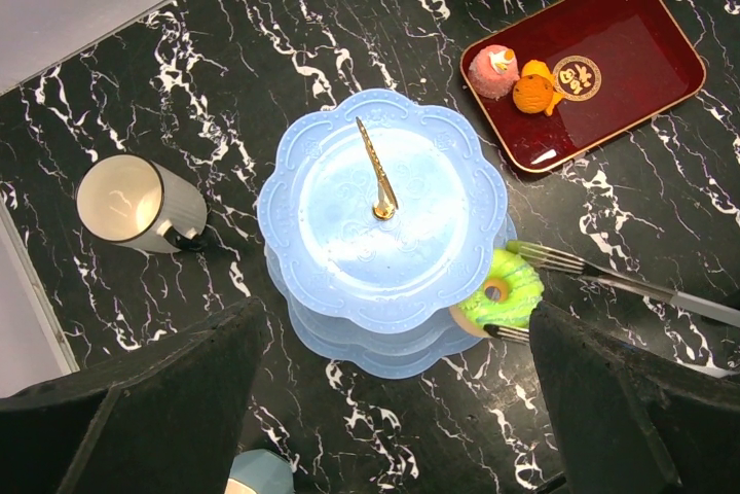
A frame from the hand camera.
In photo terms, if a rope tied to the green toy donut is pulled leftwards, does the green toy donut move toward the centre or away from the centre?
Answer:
toward the centre
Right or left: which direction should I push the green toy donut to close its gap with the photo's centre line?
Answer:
left
